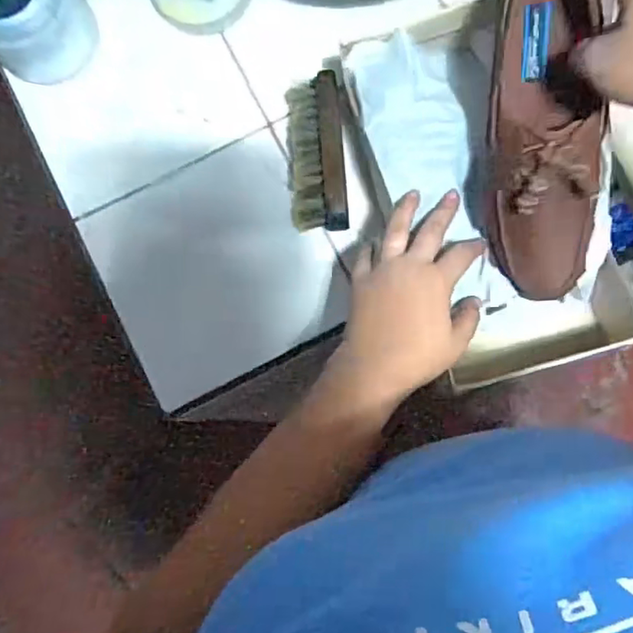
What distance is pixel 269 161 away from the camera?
1.921ft

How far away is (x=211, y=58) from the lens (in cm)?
60.9

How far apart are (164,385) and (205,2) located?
0.363 meters

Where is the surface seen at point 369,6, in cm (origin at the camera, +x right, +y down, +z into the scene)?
(5.7, -29.8, 60.6)

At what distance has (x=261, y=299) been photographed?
0.616 metres

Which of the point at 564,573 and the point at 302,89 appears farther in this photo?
the point at 302,89

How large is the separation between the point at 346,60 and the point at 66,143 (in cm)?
28.6

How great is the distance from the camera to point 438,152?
0.474m

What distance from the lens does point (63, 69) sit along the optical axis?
2.013 ft

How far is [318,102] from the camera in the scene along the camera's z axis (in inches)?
21.36

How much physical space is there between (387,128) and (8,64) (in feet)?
1.189

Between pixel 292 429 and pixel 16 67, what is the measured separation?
0.447 meters

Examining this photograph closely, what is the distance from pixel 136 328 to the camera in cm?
55.9

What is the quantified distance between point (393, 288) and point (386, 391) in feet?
0.234

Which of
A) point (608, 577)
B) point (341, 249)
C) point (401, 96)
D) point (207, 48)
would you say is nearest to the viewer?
point (608, 577)

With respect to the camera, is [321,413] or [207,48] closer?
[321,413]

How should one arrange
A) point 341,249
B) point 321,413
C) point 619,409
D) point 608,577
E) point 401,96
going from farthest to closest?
point 619,409
point 341,249
point 401,96
point 321,413
point 608,577

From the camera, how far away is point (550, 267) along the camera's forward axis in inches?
16.96

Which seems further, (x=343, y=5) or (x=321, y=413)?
(x=343, y=5)

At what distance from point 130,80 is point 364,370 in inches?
15.63

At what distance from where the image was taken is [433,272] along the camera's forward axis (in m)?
0.417

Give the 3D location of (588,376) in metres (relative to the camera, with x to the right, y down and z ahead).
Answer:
(0.628, 0.139, 1.319)

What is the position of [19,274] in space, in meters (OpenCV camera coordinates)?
(-0.802, -0.109, 1.799)
